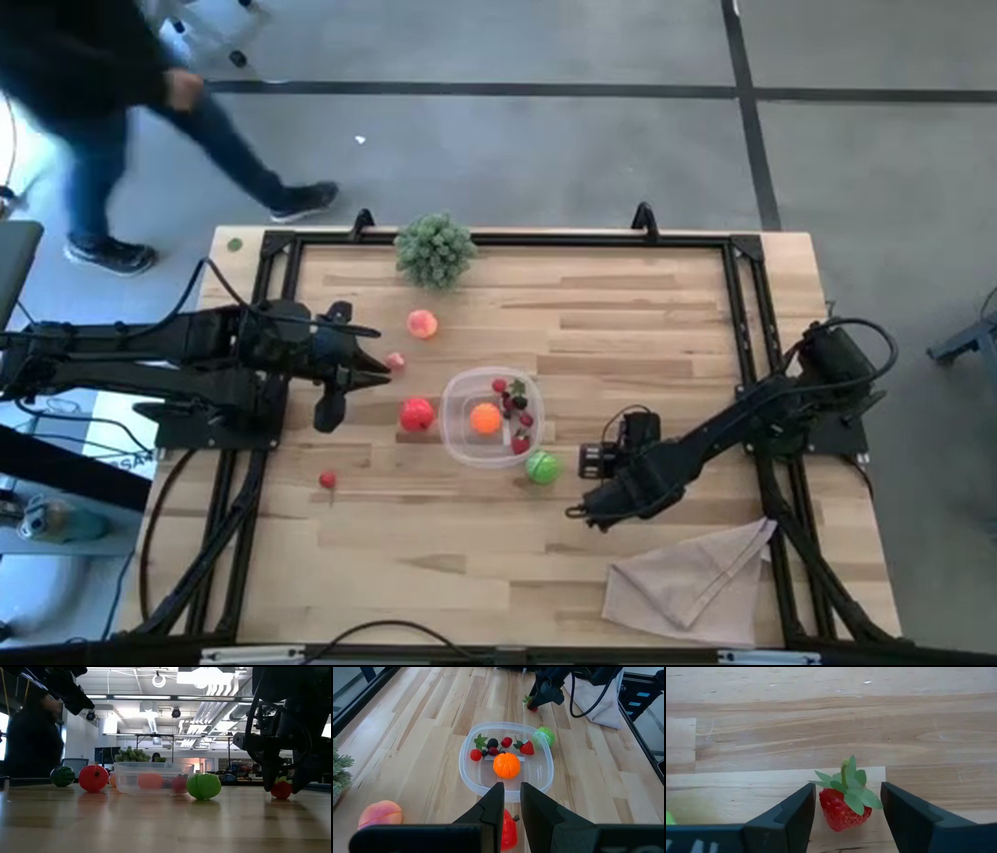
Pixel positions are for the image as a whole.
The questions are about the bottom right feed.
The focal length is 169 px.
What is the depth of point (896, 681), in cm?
12.6
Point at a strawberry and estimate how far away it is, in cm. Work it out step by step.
Pixel: (842, 809)
Edges: (820, 805), (865, 786)
Size in pixels = √((865 - 820)² + (805 - 786)²) = 49 px
Physical size ≈ 2.9 cm
Distance = focal length × physical size / size in pixels = 169 × 2.9 / 49 = 10.0 cm
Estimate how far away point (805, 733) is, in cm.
12.7
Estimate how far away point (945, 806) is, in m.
0.117
